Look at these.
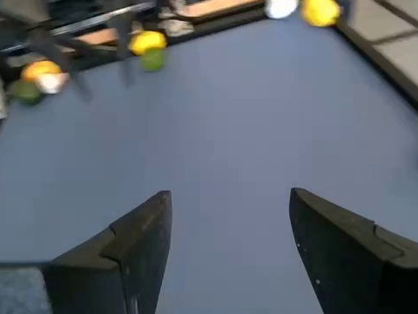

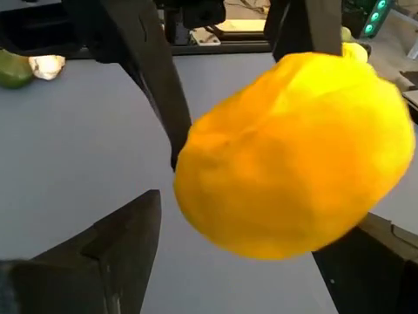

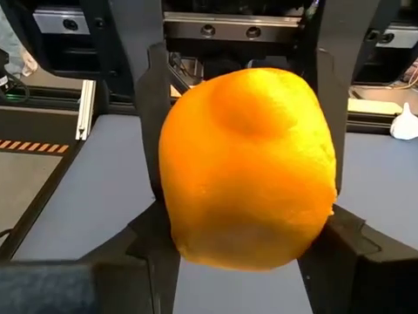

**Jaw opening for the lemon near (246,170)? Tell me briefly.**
My estimate is 4.5 centimetres.

